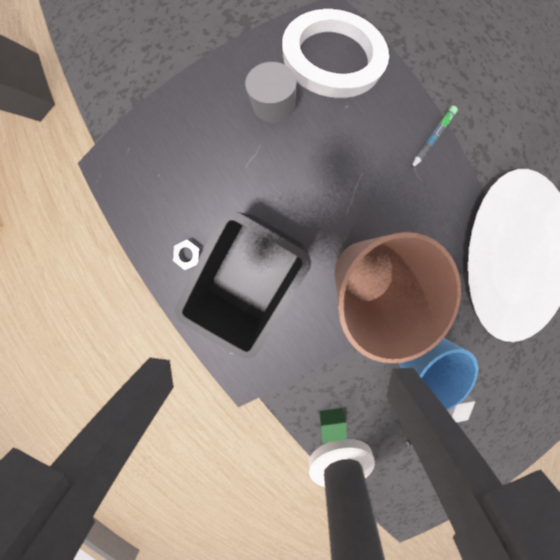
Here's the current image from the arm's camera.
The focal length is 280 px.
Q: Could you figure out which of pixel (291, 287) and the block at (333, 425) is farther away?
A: The block at (333, 425), by depth.
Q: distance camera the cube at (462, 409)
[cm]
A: 27.6 cm or so.
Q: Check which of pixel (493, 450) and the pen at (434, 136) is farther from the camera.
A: Probably pixel (493, 450).
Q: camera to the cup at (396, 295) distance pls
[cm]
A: Roughly 25.4 cm from the viewpoint.
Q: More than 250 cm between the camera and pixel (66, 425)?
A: no
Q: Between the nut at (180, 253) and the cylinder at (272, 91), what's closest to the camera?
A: That's the cylinder.
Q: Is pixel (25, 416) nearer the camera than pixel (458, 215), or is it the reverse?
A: The closer one is pixel (458, 215).
